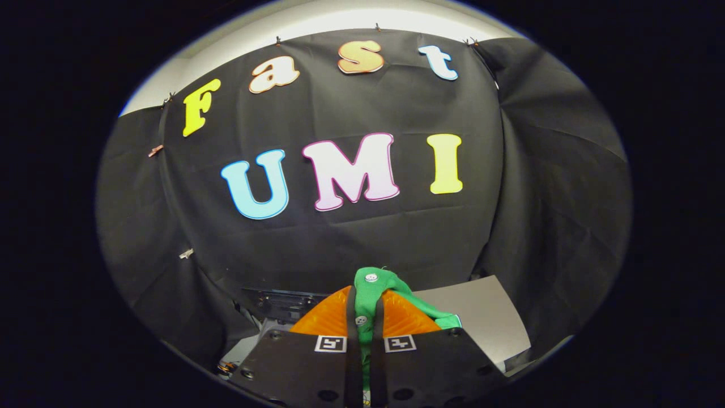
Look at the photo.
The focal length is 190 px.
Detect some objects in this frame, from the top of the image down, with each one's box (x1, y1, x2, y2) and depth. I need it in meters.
yellow letter I: [427, 134, 463, 194]; 0.692 m
blue letter U: [221, 150, 289, 219]; 0.636 m

